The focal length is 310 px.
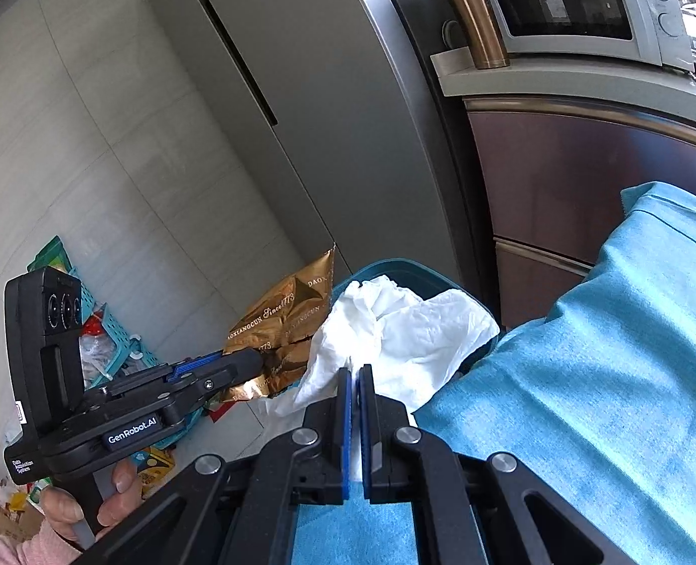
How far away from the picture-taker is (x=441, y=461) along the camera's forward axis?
0.203 feet

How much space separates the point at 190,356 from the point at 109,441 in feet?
4.532

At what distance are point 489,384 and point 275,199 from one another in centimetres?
118.8

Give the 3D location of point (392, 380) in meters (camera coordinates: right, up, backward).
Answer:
(0.018, -0.040, -0.121)

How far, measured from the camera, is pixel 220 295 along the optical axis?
1306mm

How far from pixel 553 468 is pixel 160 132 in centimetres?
136.2

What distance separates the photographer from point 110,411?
0.109 meters

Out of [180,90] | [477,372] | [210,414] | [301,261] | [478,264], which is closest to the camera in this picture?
[477,372]

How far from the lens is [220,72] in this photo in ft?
2.496

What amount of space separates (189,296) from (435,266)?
1.031 metres

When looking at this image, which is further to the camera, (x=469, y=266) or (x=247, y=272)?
(x=247, y=272)

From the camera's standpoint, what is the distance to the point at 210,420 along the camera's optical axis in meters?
1.179

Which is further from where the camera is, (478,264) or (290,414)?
(478,264)

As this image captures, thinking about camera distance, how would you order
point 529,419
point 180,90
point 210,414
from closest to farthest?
point 529,419, point 180,90, point 210,414

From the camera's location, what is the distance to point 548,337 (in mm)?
137

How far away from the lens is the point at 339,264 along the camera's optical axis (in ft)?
3.846

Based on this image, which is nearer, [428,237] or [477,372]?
[477,372]

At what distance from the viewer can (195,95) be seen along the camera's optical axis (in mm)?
962

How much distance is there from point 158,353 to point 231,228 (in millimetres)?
655

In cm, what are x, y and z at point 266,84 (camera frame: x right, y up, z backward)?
(-21.3, 52.1, -66.7)

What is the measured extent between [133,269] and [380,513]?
1291 mm

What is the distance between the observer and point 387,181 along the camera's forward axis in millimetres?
642

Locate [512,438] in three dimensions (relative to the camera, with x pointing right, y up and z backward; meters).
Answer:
(0.076, -0.071, -0.114)
